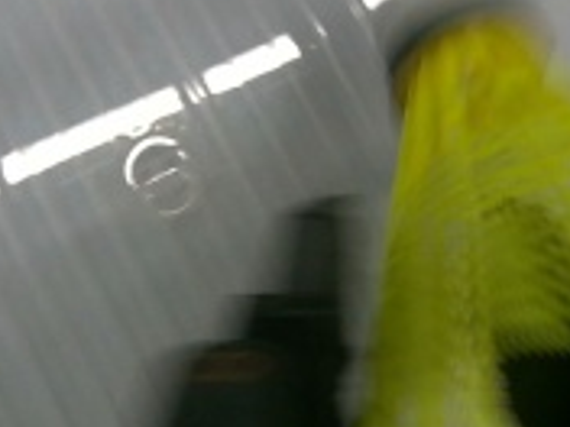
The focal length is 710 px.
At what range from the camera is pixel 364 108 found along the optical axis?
16.0 centimetres

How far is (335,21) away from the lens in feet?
0.53

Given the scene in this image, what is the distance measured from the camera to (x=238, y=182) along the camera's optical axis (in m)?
0.16

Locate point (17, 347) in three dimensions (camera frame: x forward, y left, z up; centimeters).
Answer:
(16.2, 5.9, -3.0)

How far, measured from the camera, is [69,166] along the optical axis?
0.17 metres

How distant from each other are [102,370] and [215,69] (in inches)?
2.85

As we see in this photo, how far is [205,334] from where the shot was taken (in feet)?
0.52

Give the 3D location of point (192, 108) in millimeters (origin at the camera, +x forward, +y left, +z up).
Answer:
(164, 20, 24)

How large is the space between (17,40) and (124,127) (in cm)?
3.3

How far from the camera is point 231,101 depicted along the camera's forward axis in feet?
0.54

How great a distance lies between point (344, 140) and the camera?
0.16m

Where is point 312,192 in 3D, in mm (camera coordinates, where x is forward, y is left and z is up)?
(159, -7, 5)

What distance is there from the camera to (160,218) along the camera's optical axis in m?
0.16

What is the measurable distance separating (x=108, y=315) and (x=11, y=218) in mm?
31

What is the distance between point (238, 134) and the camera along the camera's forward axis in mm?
162

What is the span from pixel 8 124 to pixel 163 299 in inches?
2.12

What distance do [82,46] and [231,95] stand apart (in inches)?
1.43
